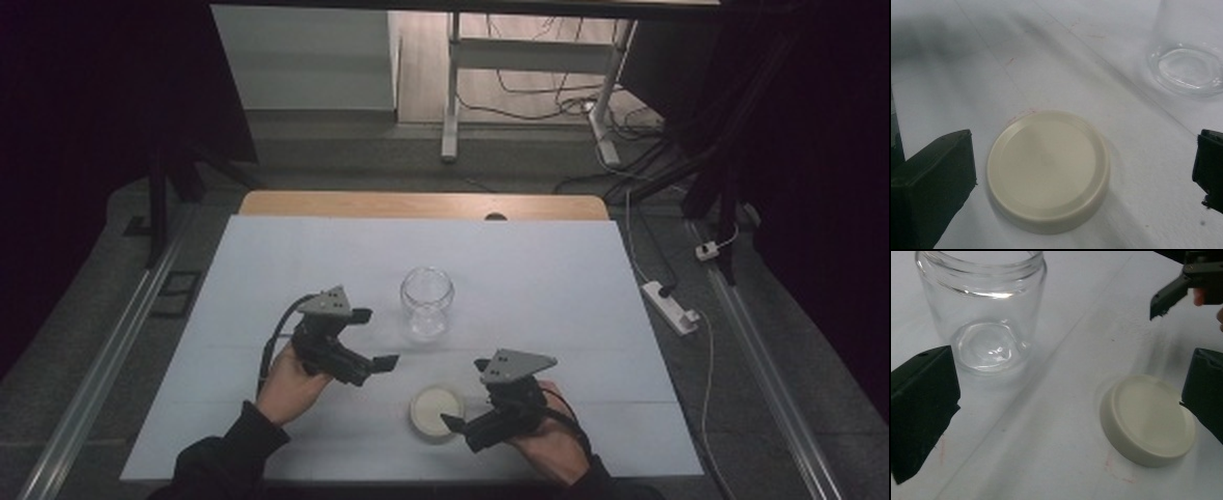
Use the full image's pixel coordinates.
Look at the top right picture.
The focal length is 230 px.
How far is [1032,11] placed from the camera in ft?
0.99

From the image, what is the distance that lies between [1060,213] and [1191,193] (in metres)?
0.09

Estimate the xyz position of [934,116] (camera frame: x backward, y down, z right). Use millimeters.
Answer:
(-204, -7, -109)

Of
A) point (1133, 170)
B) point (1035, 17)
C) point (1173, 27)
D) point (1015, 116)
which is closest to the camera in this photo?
point (1133, 170)

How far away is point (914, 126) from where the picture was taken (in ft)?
0.65

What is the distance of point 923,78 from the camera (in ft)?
0.78

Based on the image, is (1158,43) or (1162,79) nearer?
(1162,79)

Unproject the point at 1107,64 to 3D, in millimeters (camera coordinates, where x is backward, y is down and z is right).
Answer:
(-229, -61, 52)

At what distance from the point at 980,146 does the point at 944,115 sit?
52 mm

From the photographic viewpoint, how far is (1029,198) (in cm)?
13.3

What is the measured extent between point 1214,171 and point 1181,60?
0.603 ft

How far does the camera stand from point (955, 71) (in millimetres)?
240

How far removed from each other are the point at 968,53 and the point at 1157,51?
20.8cm

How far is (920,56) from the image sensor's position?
0.26m

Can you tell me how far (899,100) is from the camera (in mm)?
219

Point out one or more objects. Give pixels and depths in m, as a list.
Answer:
- lid [1048, 168]: 0.144 m

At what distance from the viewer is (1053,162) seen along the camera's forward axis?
147 millimetres

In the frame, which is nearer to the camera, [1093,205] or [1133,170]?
[1093,205]
